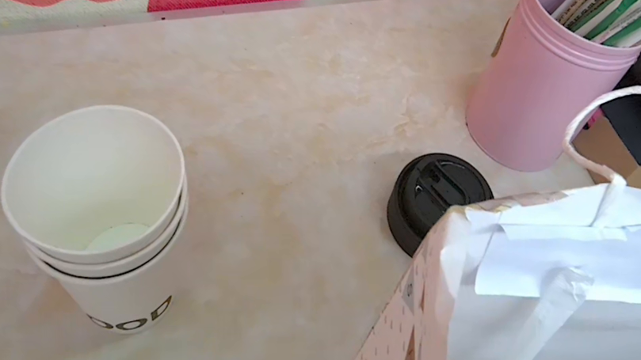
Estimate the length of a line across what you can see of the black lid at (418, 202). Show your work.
True span ≈ 8.8 cm
Edges: (388, 224), (470, 165)
Span in the image = √((470 − 388)² + (224 − 165)²) = 101 px
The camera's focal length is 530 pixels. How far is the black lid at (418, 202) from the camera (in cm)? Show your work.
Depth = focal length × true span / span in the image = 530 × 8.8 / 101 = 46.2 cm
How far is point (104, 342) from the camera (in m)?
0.370
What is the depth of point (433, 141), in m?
0.537
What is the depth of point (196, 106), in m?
0.505
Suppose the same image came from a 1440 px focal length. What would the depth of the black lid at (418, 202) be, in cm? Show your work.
Depth = focal length × true span / span in the image = 1440 × 8.8 / 101 = 125.5 cm
